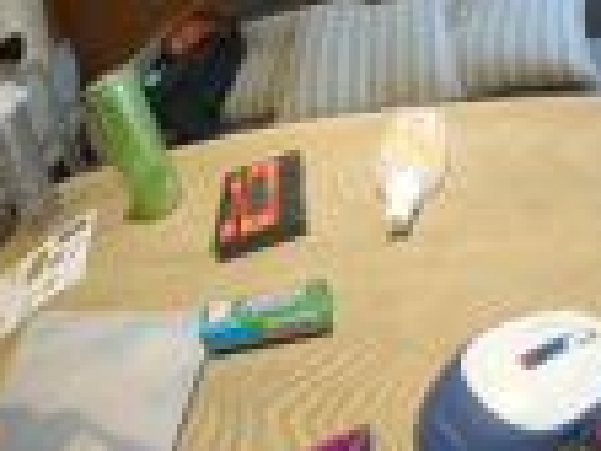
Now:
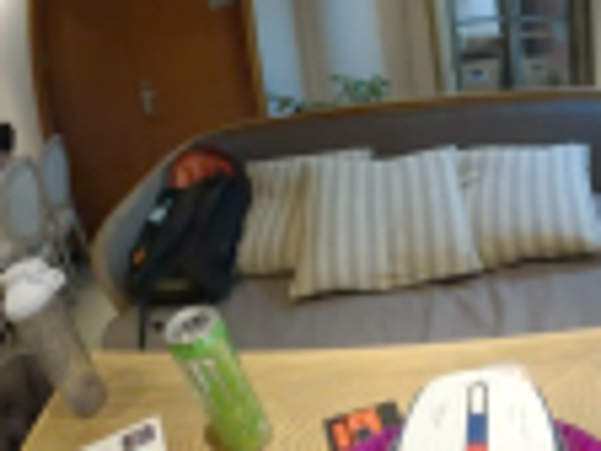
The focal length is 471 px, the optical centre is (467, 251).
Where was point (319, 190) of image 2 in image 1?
[305, 34]
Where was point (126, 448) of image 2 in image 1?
[60, 242]
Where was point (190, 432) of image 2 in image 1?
[113, 214]
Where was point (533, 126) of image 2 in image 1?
out of view
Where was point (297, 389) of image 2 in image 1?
[220, 161]
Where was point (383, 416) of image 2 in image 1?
[283, 165]
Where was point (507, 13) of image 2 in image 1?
out of view
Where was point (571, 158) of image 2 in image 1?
out of view
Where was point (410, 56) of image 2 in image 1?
out of view
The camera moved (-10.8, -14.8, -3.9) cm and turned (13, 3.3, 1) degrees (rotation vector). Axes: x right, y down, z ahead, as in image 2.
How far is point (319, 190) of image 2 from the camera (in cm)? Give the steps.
Same point in image 1: (305, 34)
Lens distortion: too large to triangulate
Depth ≈ 121.9 cm
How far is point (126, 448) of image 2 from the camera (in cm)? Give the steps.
Same point in image 1: (60, 242)
Lens distortion: too large to triangulate
Depth ≈ 40.2 cm
